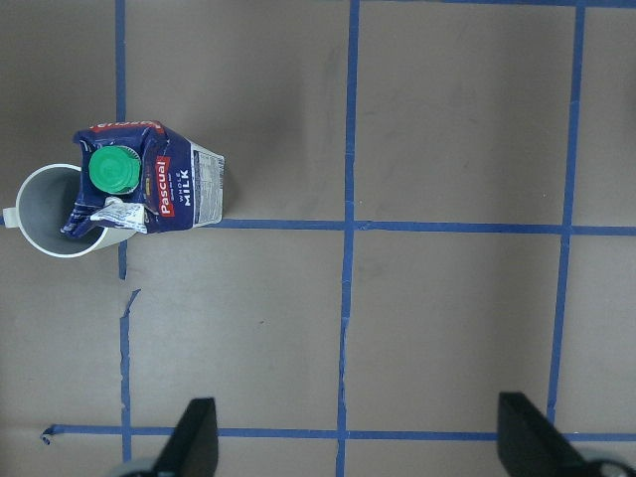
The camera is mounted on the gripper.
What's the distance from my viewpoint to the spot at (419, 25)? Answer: 479 millimeters
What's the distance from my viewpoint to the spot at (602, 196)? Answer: 499 millimeters
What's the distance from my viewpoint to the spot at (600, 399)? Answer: 523 millimeters
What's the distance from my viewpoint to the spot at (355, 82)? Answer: 485 millimeters
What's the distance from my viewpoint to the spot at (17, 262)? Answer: 502 millimeters
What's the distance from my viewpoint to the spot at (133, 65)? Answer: 481 millimeters
